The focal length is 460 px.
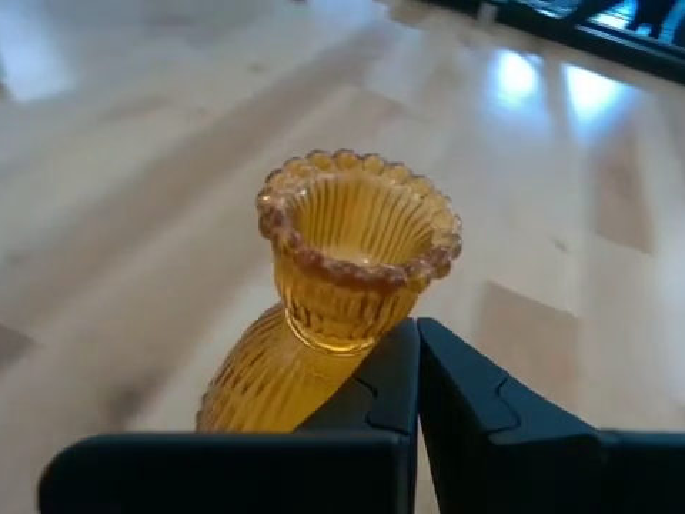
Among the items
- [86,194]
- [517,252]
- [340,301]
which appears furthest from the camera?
[517,252]

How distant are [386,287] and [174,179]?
0.185 meters

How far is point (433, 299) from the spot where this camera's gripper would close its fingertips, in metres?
0.107

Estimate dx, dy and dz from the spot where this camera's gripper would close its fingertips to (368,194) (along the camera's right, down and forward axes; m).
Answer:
(-0.011, -0.036, 0.010)

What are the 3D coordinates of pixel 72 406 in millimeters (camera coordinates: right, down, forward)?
(-84, 47, 149)

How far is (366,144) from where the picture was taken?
309 mm

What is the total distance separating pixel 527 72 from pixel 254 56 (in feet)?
1.017

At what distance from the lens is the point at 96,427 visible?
145mm

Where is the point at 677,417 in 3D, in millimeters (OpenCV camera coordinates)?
(143, 69, 186)

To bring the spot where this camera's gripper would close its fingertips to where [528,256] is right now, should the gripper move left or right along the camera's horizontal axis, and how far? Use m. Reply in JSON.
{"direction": "right", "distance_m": 0.086}

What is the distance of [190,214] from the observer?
8.86 inches

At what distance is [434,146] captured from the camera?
32.7 centimetres

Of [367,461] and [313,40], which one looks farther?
[313,40]

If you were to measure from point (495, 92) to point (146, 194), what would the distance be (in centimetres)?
34.3

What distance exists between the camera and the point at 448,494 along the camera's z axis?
2.98 inches

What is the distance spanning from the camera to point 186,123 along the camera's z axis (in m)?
0.286

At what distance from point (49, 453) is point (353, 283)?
111mm

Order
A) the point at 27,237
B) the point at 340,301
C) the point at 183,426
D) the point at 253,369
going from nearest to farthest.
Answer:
the point at 340,301 < the point at 253,369 < the point at 183,426 < the point at 27,237

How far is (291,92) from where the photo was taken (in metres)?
0.346

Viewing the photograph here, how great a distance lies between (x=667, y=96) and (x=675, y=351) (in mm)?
479

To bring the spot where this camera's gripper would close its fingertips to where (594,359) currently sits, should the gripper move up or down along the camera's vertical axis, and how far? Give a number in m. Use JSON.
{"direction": "down", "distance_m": 0.026}

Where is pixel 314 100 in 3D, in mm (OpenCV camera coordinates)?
(-20, -115, 343)

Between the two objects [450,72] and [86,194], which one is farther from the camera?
[450,72]

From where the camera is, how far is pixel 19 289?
0.582 feet

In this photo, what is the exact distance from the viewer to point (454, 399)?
7.0 centimetres

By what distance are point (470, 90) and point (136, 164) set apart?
308 millimetres

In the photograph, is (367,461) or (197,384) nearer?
(367,461)
